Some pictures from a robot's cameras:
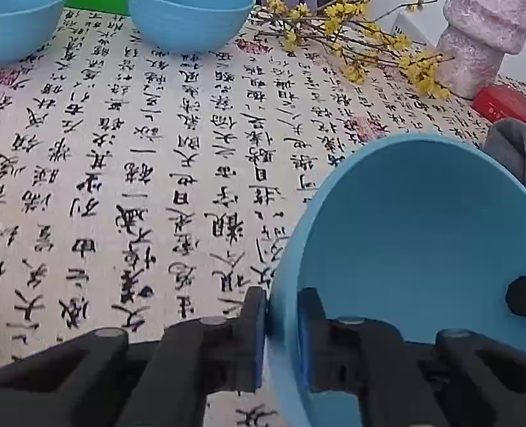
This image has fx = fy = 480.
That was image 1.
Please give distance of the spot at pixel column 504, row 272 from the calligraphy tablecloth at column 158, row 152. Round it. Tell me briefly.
It comes to 11 inches.
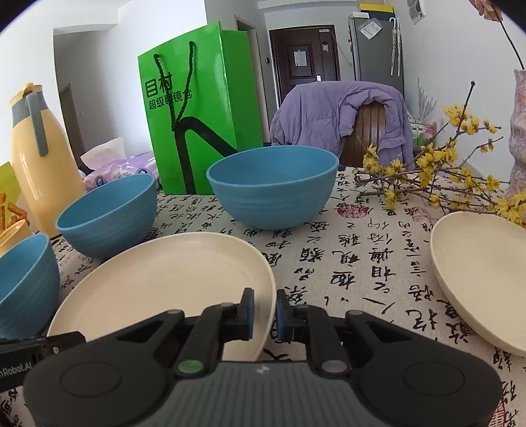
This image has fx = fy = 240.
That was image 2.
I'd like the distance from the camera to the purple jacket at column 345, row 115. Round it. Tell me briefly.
Estimated at 32 inches.
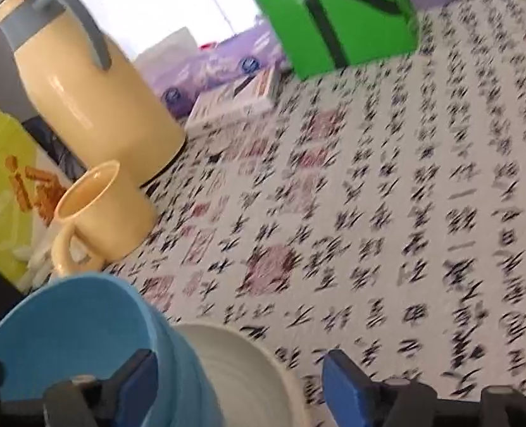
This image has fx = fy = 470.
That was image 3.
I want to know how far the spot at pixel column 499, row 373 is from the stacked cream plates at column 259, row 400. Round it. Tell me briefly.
Estimated: 6 inches.
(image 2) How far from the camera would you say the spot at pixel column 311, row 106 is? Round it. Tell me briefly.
33 inches.
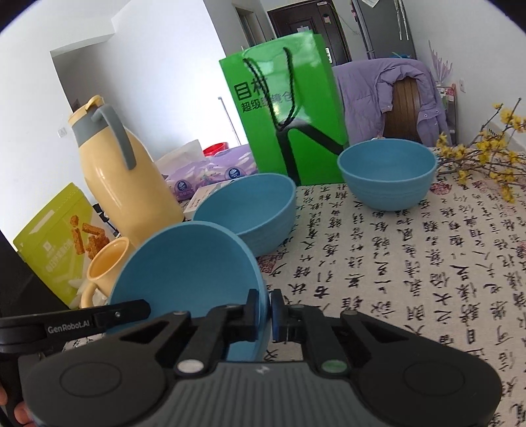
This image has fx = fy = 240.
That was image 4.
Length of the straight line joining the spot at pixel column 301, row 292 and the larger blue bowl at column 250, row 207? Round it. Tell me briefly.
Close to 7 inches.
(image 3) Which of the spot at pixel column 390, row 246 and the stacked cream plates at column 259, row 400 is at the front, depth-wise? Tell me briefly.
The stacked cream plates at column 259, row 400 is closer.
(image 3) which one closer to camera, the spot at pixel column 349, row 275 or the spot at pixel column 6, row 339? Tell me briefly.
The spot at pixel column 6, row 339 is nearer the lens.
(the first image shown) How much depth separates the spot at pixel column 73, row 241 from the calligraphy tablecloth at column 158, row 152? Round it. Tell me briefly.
Approximately 3 inches.
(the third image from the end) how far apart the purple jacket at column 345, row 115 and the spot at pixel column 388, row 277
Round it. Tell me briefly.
It comes to 32 inches.
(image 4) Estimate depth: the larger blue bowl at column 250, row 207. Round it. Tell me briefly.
That's 15 inches.
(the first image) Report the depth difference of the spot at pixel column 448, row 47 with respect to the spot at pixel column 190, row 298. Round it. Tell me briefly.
The spot at pixel column 448, row 47 is 14 inches farther back.
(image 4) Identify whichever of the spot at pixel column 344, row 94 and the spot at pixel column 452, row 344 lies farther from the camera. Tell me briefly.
Farther: the spot at pixel column 344, row 94
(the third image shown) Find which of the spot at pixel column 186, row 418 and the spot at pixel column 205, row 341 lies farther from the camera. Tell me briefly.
That's the spot at pixel column 205, row 341.
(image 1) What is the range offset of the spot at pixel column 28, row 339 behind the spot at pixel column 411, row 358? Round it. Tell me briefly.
The gap is 6 inches.
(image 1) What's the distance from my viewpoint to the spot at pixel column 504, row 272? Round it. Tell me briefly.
Maybe 8 inches.
